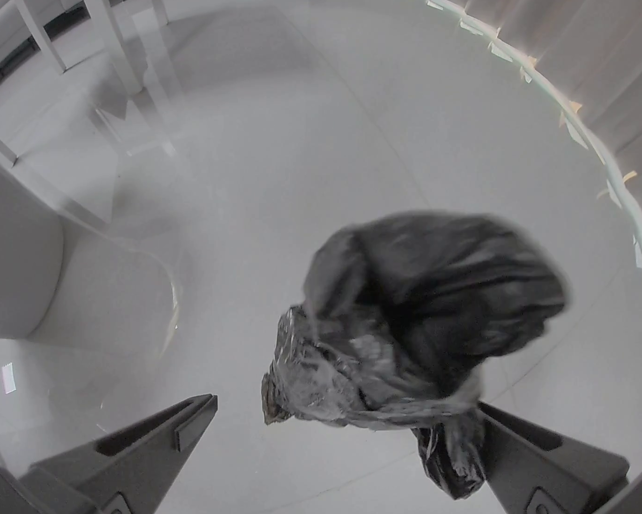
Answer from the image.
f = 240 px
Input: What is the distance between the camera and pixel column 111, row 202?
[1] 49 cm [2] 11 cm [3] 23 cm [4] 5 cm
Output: 3
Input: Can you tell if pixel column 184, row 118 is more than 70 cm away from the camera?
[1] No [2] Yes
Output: 1
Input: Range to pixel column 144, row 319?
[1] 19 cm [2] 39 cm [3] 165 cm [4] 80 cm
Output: 1
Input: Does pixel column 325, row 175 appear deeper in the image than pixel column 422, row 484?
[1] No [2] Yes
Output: 2
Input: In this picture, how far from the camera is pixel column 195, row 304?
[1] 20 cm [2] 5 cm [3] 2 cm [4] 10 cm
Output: 1
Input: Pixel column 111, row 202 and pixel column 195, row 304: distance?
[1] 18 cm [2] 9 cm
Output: 1
